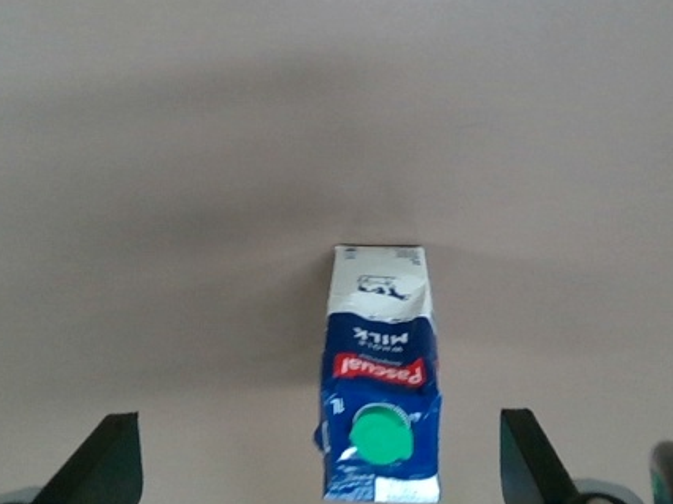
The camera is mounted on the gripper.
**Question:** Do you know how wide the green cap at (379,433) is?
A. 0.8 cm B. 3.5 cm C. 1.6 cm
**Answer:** B. 3.5 cm

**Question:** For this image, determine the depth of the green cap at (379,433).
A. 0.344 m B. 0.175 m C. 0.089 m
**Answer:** A. 0.344 m

